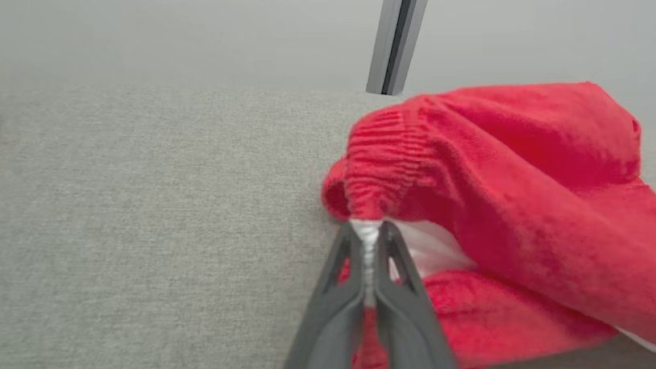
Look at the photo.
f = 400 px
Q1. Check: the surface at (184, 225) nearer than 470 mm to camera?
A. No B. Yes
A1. B. Yes

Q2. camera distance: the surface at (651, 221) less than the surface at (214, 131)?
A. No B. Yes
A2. B. Yes

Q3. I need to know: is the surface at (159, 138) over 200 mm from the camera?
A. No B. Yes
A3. B. Yes

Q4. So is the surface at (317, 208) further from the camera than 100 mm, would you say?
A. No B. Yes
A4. B. Yes

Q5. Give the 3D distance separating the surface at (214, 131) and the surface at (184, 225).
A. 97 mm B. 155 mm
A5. A. 97 mm

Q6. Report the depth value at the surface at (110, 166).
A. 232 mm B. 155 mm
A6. A. 232 mm

